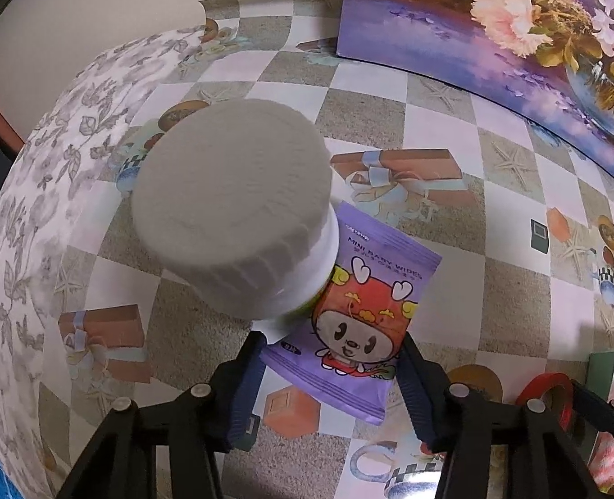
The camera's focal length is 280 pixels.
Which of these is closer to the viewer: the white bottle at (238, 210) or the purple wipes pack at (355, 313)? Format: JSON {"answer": "white bottle"}
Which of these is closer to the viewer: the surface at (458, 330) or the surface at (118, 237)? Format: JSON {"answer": "surface at (458, 330)"}
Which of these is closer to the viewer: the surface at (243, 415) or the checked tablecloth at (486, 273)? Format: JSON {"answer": "surface at (243, 415)"}
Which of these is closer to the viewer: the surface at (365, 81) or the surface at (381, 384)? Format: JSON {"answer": "surface at (381, 384)"}
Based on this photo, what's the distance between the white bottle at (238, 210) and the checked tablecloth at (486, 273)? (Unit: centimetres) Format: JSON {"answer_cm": 16.0}
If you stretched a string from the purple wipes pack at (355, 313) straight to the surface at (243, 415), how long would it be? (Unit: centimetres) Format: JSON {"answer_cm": 5.7}
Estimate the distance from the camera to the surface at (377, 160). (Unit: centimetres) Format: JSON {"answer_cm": 17.8}
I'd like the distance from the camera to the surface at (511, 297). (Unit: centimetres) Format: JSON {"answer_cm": 14.2}
